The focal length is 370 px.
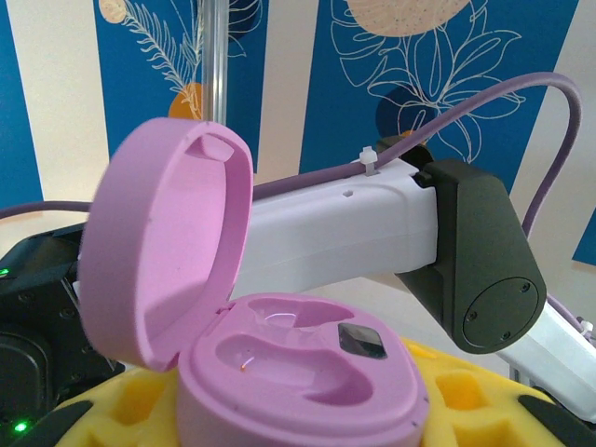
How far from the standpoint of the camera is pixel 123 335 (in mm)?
51

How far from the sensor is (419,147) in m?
0.222

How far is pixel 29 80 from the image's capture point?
524 millimetres

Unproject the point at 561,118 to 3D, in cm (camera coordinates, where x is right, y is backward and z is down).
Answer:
(41.6, -57.4, -16.5)

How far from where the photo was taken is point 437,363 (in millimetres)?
73

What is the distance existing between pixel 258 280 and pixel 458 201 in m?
0.105

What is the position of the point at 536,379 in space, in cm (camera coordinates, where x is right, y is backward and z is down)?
(18.3, -27.9, 12.0)

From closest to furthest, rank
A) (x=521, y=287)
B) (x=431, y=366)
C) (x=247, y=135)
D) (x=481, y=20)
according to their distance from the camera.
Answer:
(x=431, y=366), (x=521, y=287), (x=481, y=20), (x=247, y=135)

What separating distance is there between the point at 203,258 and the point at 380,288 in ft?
2.159

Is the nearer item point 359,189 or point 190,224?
point 190,224

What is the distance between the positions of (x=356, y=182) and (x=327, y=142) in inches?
23.54

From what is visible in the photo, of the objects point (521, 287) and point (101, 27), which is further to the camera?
point (101, 27)

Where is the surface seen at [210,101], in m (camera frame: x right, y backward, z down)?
(-0.202, -0.843, -0.279)

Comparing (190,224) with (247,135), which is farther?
(247,135)

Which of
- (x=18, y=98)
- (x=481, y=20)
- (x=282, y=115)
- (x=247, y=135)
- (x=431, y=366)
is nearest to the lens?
(x=431, y=366)

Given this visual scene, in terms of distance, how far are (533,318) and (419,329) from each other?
40.9 centimetres

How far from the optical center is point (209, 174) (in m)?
0.079

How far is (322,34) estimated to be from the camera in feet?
2.324

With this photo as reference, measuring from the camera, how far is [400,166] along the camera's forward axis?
0.663 feet

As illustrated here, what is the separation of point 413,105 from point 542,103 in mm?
201

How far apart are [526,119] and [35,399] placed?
70.0 centimetres

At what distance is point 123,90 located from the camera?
65.8 centimetres

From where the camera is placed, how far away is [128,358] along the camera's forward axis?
55mm
